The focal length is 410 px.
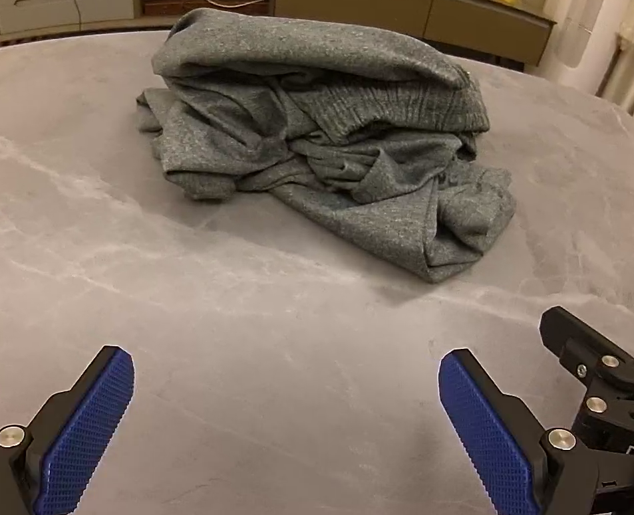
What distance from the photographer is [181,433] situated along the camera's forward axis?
192 mm

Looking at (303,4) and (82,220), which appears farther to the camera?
(303,4)

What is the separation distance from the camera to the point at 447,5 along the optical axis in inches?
50.97

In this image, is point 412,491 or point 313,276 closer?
point 412,491

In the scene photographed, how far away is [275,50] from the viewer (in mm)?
228

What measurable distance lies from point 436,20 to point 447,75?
1.412 m

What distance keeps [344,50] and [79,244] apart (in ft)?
0.731

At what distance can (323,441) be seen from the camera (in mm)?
203

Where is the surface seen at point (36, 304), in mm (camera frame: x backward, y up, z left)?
(-217, -33, 179)

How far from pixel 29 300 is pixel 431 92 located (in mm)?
305

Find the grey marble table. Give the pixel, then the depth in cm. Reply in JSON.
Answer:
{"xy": [22, 276], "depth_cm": 22.8}

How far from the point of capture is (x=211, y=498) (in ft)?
0.569

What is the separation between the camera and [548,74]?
157.0 centimetres

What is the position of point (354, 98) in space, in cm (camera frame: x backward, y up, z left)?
(-25.5, 10.5, -2.6)

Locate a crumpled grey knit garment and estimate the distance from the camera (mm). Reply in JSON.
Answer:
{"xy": [328, 143], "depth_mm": 272}

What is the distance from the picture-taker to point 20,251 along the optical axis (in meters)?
0.240

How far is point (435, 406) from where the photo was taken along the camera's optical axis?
0.730 ft

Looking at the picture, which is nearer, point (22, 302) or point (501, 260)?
point (22, 302)

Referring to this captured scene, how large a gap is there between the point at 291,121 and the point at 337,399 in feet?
0.586
